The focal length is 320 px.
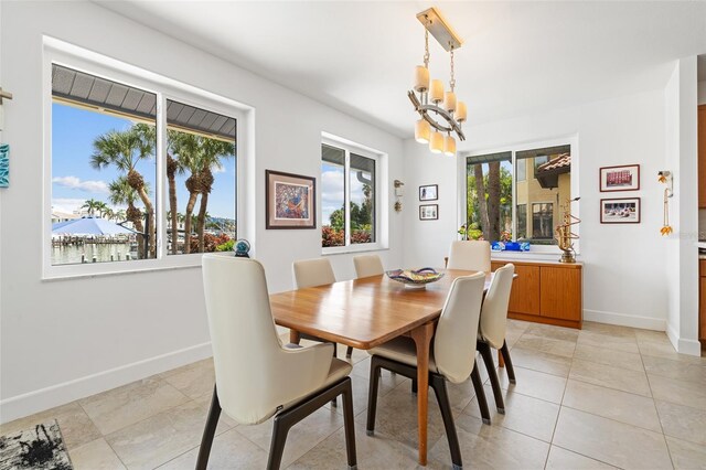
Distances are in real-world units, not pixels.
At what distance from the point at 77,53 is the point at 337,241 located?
3.11 meters

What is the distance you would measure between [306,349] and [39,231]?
200 centimetres

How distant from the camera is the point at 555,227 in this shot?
4.30 meters

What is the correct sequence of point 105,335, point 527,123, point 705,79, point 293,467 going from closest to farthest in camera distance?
point 293,467, point 105,335, point 705,79, point 527,123

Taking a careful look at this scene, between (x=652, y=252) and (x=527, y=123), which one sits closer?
(x=652, y=252)

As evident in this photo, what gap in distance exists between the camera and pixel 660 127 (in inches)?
139

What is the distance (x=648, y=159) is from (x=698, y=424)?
2.89m

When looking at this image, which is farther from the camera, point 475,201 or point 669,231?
point 475,201

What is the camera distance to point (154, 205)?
271 centimetres

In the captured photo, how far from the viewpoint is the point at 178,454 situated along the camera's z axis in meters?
1.65

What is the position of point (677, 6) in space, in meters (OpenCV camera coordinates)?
(2.20, -1.55, 2.20)

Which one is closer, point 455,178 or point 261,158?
point 261,158

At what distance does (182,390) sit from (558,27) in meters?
3.83

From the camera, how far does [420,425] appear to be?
5.12 feet

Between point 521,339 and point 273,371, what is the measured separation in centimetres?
301

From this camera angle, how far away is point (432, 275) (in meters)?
2.37

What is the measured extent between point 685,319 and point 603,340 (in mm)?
656

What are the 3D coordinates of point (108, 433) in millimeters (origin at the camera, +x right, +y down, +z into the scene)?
(-1373, 1112, 1824)

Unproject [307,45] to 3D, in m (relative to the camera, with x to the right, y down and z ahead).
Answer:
(-0.38, -1.56, 2.68)

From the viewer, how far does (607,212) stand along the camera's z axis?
3.83m

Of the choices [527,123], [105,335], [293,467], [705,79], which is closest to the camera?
[293,467]

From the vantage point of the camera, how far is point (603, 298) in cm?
387

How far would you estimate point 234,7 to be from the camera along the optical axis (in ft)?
7.29
